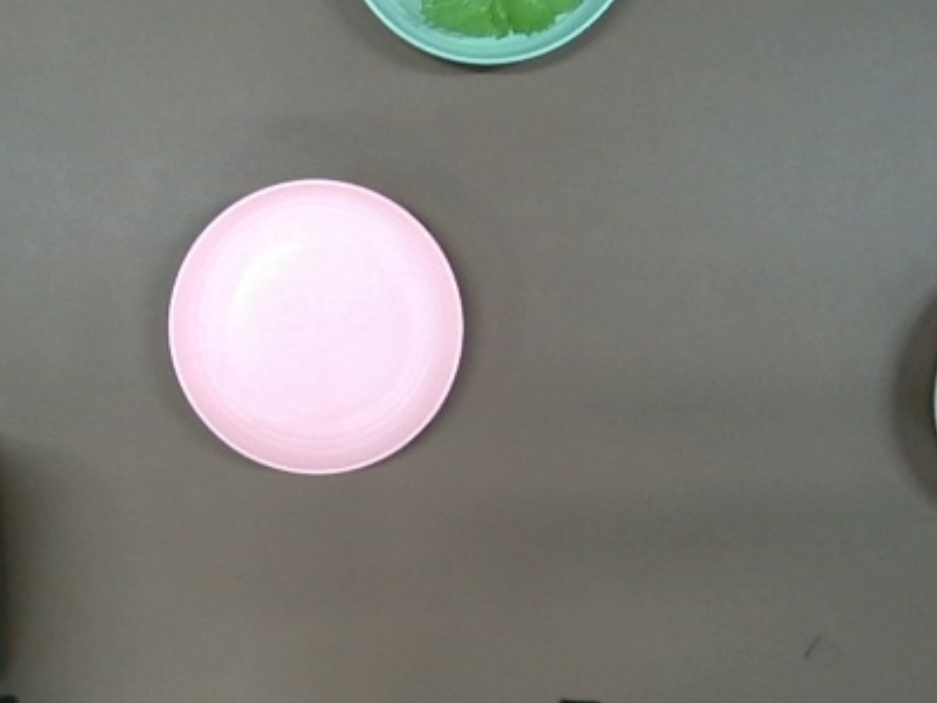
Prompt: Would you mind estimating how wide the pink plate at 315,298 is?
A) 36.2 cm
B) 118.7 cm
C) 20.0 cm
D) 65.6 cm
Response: C

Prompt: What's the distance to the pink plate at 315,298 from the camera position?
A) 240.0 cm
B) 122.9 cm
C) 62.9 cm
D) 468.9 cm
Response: C

